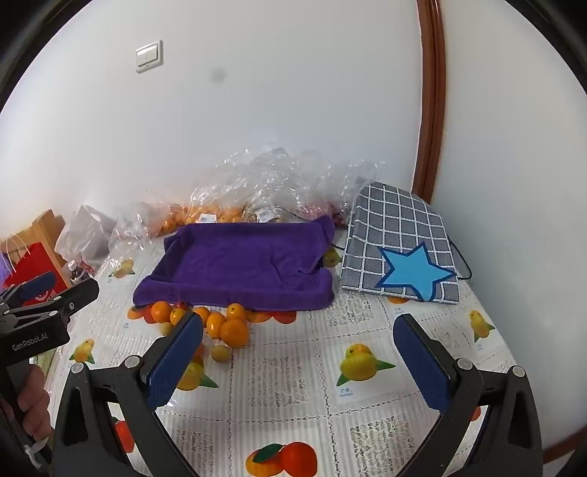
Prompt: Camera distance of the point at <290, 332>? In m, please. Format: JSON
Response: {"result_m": 0.330}

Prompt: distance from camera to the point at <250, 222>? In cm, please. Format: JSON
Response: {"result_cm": 51.7}

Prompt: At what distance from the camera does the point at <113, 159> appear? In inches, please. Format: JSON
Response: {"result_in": 20.2}

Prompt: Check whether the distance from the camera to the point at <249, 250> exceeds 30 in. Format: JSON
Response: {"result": false}

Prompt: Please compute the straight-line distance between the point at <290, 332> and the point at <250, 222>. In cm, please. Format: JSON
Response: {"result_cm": 28.5}

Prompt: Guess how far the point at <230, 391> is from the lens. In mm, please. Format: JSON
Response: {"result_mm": 248}

